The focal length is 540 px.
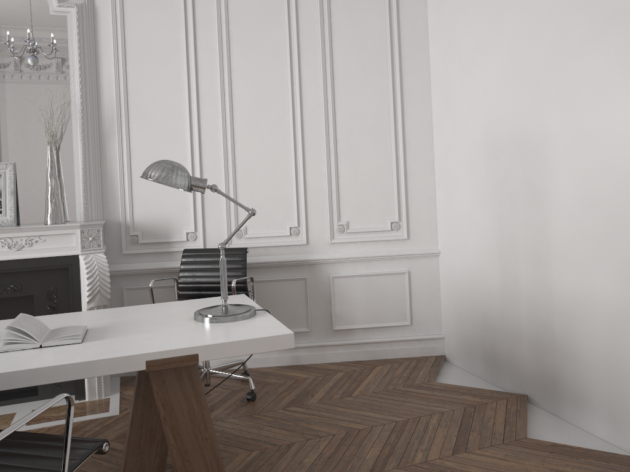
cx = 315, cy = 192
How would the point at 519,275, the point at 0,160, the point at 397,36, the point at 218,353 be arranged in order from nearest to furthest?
the point at 218,353
the point at 519,275
the point at 0,160
the point at 397,36

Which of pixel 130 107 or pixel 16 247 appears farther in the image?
pixel 130 107

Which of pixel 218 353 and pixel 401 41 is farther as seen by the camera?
pixel 401 41

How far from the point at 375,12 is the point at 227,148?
1.51 metres

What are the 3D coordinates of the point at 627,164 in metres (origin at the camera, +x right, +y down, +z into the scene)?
(1.46, -0.13, 2.54)

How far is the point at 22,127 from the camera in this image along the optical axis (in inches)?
148

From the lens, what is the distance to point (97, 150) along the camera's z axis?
3940 mm

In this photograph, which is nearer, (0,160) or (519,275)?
(519,275)

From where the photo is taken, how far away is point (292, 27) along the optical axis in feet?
13.3

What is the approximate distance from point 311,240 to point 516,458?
6.60ft

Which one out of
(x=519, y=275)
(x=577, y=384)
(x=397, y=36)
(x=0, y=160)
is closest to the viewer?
(x=577, y=384)

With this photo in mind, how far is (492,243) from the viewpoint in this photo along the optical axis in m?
3.51

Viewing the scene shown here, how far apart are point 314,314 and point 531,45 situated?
2.35 metres

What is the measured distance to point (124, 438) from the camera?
115 inches

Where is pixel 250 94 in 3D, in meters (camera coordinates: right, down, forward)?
(-0.48, -0.72, 4.03)

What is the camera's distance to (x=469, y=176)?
371cm

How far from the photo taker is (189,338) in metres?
2.04

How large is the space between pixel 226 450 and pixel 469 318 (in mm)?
1893

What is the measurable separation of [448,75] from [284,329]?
8.15 feet

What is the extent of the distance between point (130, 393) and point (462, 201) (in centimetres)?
259

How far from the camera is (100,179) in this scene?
3.95 metres

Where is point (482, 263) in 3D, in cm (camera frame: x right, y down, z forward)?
(111, 48, 361)

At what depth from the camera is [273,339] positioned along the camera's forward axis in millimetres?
2032
